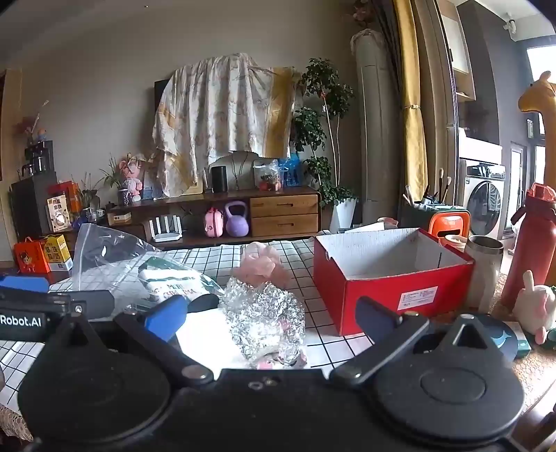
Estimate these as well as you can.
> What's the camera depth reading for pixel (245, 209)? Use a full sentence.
The image puts pixel (245, 209) at a depth of 6.0 feet.
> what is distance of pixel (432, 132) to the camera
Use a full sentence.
Relative to the camera, pixel (432, 132) sits at a depth of 4.7 feet.
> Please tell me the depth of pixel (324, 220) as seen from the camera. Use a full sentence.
The distance from the camera to pixel (324, 220) is 6.2 feet.
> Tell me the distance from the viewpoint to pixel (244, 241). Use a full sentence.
The distance between the lens and pixel (244, 241) is 6.2 feet.
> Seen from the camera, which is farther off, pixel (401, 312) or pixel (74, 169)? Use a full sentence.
Of pixel (401, 312) and pixel (74, 169), the more distant from the viewpoint is pixel (74, 169).
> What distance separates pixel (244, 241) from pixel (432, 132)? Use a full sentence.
The actual distance between pixel (244, 241) and pixel (432, 132) is close to 5.1 feet.
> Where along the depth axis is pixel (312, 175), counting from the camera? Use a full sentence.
Pixel (312, 175) is at a depth of 6.5 feet.
